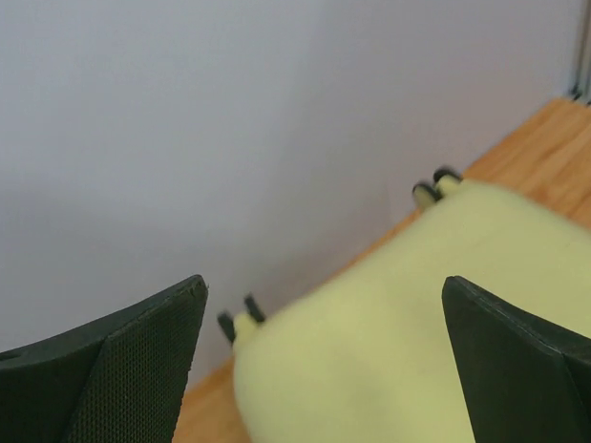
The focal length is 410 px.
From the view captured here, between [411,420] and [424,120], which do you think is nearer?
[411,420]

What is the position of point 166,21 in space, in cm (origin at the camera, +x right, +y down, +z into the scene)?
(-11.8, -18.3, 38.7)

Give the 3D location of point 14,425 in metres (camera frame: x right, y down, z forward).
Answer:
(-0.041, 0.030, 0.063)

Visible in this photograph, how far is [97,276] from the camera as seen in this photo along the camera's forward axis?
478mm

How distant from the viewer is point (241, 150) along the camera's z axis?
1.615 ft

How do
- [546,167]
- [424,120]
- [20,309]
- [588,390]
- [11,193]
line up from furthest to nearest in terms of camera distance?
[546,167] → [424,120] → [20,309] → [11,193] → [588,390]

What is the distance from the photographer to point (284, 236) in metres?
0.597

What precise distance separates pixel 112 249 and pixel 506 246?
0.411 meters

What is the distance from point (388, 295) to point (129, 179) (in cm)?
28.9

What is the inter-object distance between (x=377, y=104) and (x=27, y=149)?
0.409 m

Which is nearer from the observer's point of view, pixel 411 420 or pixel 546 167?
pixel 411 420

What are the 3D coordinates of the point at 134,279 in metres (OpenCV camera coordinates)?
(-0.191, 0.069, 0.504)

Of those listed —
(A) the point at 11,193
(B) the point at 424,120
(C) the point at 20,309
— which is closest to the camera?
(A) the point at 11,193

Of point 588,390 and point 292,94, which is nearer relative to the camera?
point 588,390

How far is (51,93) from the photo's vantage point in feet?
1.218

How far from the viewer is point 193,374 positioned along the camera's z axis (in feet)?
2.077

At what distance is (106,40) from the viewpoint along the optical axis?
0.372 m

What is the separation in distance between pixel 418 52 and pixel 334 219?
265 mm

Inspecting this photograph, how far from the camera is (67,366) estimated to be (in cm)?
7.3

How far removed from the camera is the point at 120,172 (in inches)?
17.10

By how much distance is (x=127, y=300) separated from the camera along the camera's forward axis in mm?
514

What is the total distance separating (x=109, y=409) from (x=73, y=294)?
0.441 meters

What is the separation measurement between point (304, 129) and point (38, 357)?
475mm
